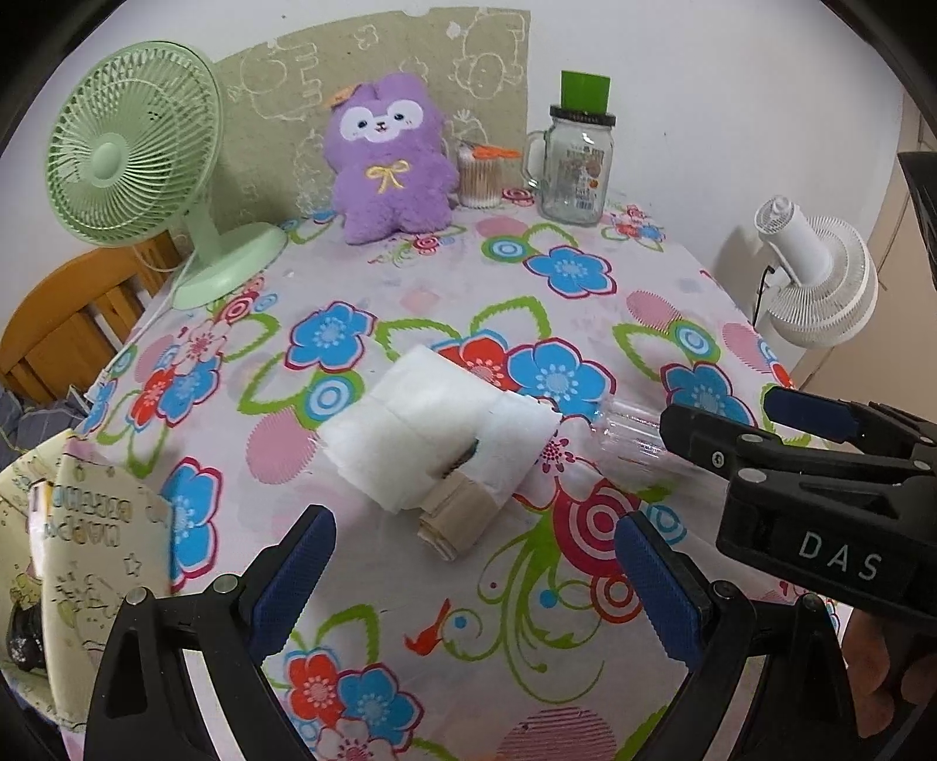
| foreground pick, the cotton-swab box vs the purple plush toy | purple plush toy |
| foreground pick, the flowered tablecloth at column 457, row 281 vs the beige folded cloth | beige folded cloth |
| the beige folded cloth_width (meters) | 0.036 |
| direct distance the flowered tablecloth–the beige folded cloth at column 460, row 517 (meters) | 0.211 |
